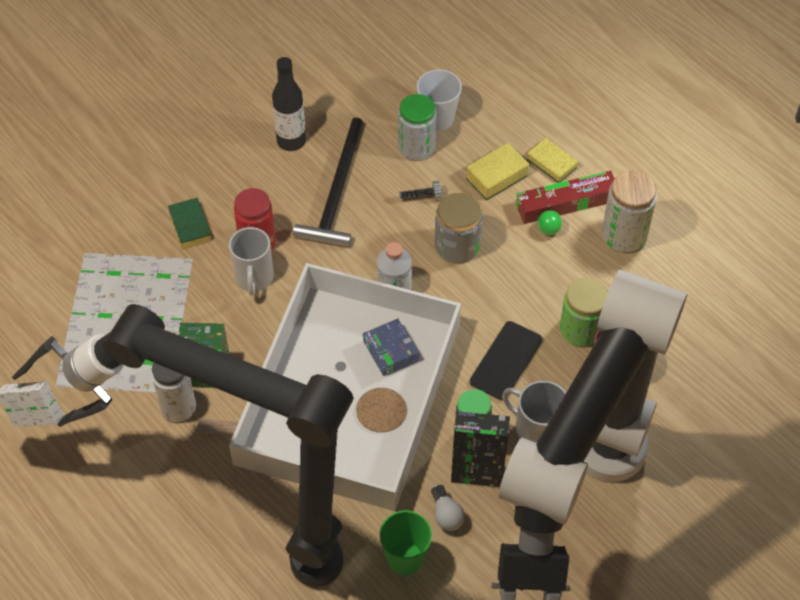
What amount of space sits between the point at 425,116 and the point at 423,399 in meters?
0.57

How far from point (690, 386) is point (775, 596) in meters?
0.42

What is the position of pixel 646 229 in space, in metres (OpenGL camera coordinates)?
(0.468, 0.134, -2.898)

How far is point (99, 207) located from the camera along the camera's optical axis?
3001mm

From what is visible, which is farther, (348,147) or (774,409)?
(348,147)

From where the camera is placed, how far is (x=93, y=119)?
312.4cm

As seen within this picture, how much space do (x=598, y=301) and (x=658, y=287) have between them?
469 mm

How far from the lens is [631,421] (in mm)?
2545

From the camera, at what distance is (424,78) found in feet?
10.05

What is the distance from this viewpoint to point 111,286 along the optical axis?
2899 millimetres

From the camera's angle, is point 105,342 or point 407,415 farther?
point 407,415

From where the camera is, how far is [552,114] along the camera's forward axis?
3133 millimetres

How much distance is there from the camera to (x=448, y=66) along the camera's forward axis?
3.21 metres

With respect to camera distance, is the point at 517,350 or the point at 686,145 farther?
the point at 686,145

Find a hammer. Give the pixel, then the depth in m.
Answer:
[334,196], 2.985 m

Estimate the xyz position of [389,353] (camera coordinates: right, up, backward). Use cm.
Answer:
(-1.9, -9.8, -278.0)

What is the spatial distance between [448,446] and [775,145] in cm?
96.2

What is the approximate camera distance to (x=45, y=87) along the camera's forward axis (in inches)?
124.85
